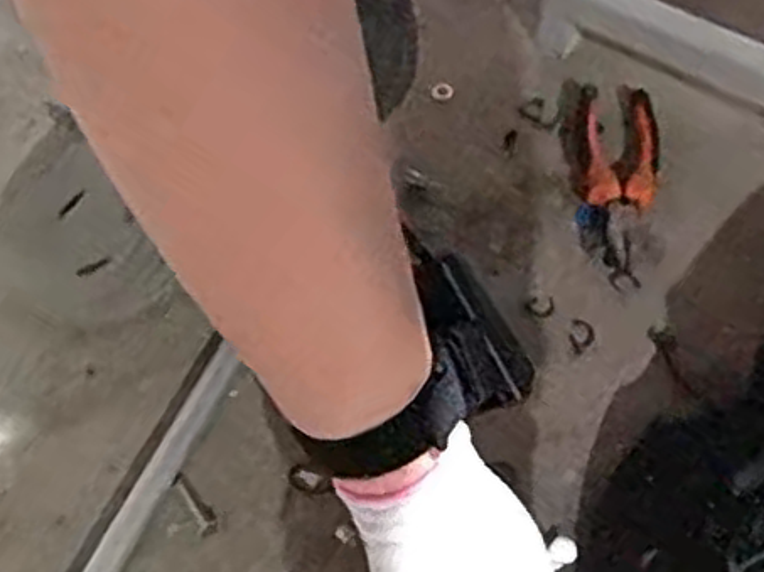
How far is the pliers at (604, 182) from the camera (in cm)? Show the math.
Edges: (621, 87), (621, 280)
True size across the view ≈ 13.0 cm
Size in the image = 280 − 87 = 193 px
Focal length ≈ 1020 px
Distance from the camera = focal length × true size / size in the image = 1020 × 13.0 / 193 = 68.7 cm
